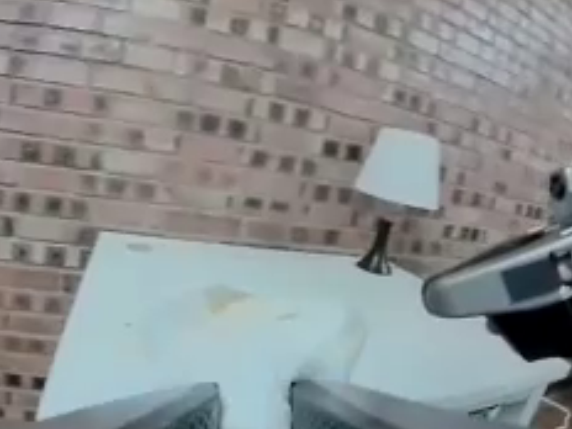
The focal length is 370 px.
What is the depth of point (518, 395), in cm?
48.6
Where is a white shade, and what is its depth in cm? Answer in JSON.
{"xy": [405, 161], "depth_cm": 83.5}
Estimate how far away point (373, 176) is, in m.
0.870
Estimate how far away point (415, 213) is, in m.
1.090
